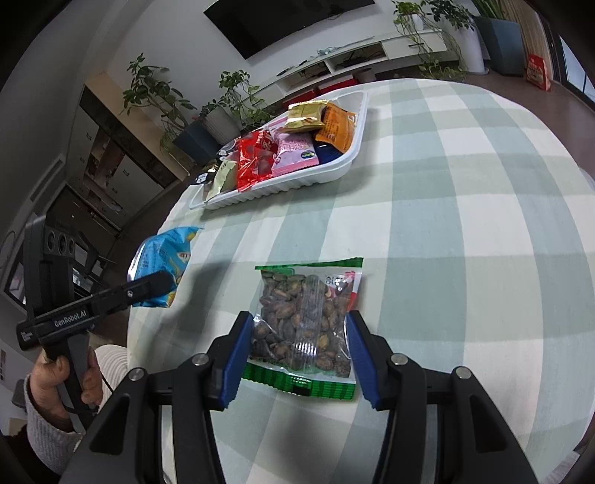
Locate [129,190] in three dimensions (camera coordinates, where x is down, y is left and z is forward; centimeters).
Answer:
(-126.0, 311.1, 321.7)

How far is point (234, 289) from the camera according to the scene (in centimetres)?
20.8

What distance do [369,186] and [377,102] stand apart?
0.680 ft

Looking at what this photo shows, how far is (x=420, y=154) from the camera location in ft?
0.581

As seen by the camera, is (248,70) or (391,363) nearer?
(391,363)

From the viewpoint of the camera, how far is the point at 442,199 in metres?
0.143

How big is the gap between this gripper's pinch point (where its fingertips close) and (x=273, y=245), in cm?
9.8

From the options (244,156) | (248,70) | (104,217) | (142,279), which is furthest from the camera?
(104,217)

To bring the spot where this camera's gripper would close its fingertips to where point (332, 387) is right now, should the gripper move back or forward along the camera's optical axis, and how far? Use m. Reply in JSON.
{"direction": "back", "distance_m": 0.026}

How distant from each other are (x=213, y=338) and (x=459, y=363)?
0.190m

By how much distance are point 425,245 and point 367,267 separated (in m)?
0.043

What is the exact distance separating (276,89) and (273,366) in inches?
86.13

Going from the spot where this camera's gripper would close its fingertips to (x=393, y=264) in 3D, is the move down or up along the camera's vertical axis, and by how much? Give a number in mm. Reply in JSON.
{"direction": "up", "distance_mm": 33}

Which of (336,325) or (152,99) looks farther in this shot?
(152,99)

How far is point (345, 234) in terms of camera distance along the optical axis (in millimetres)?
175

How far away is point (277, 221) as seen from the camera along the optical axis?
0.749 ft

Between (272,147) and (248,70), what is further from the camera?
(248,70)

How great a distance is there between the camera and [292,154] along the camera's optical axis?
218 mm

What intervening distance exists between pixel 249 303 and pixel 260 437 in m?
0.110

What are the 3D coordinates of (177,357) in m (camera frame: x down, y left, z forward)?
(0.103, 0.128, 0.200)

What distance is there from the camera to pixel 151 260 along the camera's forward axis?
170 mm

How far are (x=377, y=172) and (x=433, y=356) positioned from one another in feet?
0.535

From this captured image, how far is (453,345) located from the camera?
0.309ft

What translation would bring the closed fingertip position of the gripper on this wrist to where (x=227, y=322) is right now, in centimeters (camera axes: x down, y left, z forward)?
(2.0, 6.4, 6.1)

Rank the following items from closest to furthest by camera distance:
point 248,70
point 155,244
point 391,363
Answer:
point 391,363 < point 155,244 < point 248,70

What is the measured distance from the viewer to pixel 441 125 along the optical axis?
0.603 ft

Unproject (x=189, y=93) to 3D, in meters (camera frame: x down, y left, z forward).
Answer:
(-1.913, 1.260, 1.896)
